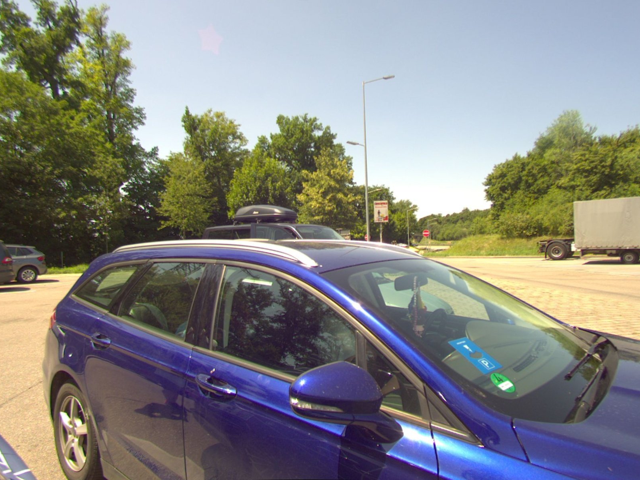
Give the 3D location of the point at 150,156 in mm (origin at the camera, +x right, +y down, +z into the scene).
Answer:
(-18274, -8725, 42201)

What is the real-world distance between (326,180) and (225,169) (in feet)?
106

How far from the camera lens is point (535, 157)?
5087 cm

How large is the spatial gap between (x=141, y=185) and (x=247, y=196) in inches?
428

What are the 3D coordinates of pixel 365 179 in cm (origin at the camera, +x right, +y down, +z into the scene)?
(305, -399, 2733)

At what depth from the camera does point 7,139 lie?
85.7 feet

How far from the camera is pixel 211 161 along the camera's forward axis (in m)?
46.6

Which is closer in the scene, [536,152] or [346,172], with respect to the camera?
[346,172]

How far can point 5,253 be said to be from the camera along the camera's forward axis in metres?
12.9

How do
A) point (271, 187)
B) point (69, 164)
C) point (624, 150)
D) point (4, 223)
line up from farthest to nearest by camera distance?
point (624, 150) → point (271, 187) → point (69, 164) → point (4, 223)

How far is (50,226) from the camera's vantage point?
26.0 metres

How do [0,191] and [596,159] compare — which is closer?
[0,191]

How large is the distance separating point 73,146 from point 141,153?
15.1 metres

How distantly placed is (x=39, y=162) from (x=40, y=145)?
11.3ft

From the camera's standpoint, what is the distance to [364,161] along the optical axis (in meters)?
27.4

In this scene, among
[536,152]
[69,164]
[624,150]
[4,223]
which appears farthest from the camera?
[536,152]

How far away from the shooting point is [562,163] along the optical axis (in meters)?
47.7

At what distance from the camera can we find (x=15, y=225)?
26.2m

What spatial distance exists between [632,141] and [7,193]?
5383cm

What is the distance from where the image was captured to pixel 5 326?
730cm

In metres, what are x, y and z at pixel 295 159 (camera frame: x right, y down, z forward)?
(-4.79, -14.84, 75.57)

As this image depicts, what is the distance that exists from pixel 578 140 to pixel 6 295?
161 ft

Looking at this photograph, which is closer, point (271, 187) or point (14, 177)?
point (14, 177)
